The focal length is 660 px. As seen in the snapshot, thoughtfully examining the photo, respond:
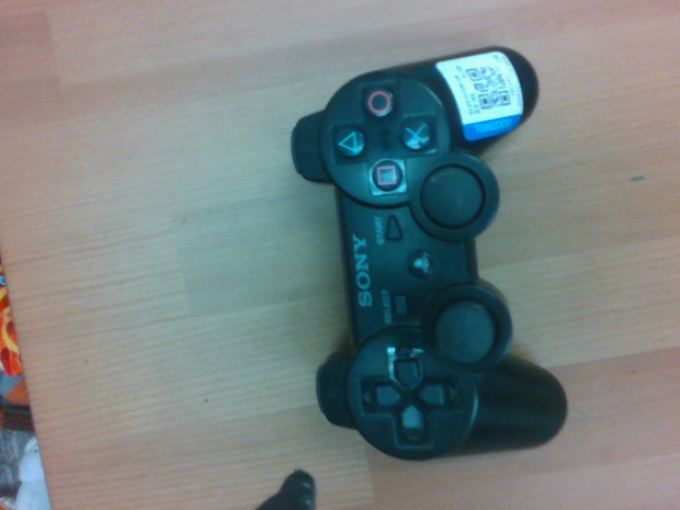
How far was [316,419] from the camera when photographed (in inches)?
10.87

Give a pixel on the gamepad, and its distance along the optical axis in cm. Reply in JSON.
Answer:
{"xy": [422, 265], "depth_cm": 23.2}

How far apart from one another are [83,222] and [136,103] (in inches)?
2.07

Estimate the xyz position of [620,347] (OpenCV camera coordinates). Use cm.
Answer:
(11.5, 3.8, 27.5)

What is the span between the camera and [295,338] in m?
0.274

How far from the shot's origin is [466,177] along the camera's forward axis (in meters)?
0.222

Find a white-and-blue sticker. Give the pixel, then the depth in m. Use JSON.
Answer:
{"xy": [488, 94], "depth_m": 0.237}

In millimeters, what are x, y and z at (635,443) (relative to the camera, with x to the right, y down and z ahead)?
(122, 78, 277)

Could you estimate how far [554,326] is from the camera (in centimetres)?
27.5

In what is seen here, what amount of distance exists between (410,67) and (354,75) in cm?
4.2

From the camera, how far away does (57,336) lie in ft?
0.898

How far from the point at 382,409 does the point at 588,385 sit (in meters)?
0.097

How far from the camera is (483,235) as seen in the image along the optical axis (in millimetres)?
273

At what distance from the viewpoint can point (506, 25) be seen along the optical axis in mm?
268

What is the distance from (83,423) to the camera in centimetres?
27.6

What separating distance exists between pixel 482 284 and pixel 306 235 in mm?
77
